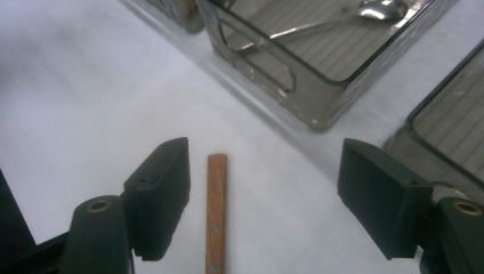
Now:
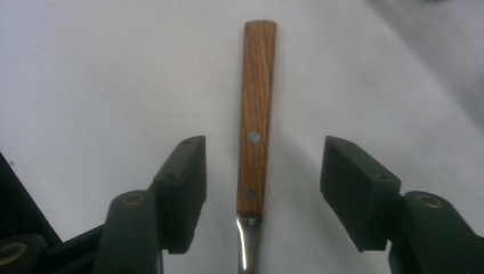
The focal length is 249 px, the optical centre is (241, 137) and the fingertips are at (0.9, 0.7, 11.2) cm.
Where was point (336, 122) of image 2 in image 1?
[270, 214]
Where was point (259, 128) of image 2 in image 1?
[217, 222]
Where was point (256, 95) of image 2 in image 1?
[215, 200]
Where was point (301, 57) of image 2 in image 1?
[244, 173]
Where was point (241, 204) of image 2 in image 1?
out of view
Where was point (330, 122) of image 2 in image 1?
[266, 213]
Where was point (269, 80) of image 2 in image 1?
[223, 190]
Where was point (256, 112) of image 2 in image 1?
[215, 212]
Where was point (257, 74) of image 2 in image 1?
[215, 187]
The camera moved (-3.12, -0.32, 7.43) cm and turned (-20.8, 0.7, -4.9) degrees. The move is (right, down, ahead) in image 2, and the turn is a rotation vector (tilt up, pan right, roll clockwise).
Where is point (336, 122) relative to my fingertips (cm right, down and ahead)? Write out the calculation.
In image 1: (270, 214)
Lens distortion: small
Without the rotation = (270, 214) rotated by (20.8, -0.7, 4.9) degrees = (263, 123)
Disparity in x = 263 - 336 = -73 px
Pixels from centre = 263 - 241 = 22 px
Depth = (focal length * move right - pixels from centre * move ahead) / disparity = (249 * (-3.12) - 22 * 7.43) / (-73) = (-776.88 - 163.46) / (-73) = -940.34 / (-73) = 12.9 cm
Right of the camera = (x - centre x) * depth / focal length = (336 - 241) * 12.9 / 249 = 4.9 cm
Down from the camera = (y - centre y) * depth / focal length = (122 - 137) * 12.9 / 249 = -0.8 cm
From the fingertips = (right, down, depth) - fingertips = (4.9, -0.8, 12.9) - (0.9, 0.7, 11.2) = (4.0, -1.5, 1.7) cm
If I closed now, would that point be between the fingertips? no
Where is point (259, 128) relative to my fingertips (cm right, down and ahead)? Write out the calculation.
In image 1: (217, 222)
Lens distortion: small
Without the rotation = (217, 222) rotated by (20.8, -0.7, 4.9) degrees = (212, 126)
Disparity in x = 212 - 259 = -47 px
Pixels from centre = 212 - 241 = -29 px
Depth = (focal length * move right - pixels from centre * move ahead) / disparity = (249 * (-3.12) - (-29) * 7.43) / (-47) = (-776.88 - (-215.47)) / (-47) = -561.41 / (-47) = 11.9 cm
Right of the camera = (x - centre x) * depth / focal length = (259 - 241) * 11.9 / 249 = 0.9 cm
Down from the camera = (y - centre y) * depth / focal length = (128 - 137) * 11.9 / 249 = -0.4 cm
From the fingertips = (right, down, depth) - fingertips = (0.9, -0.4, 11.9) - (0.9, 0.7, 11.2) = (0.0, -1.1, 0.7) cm
If I closed now, would that point be between the fingertips? maybe
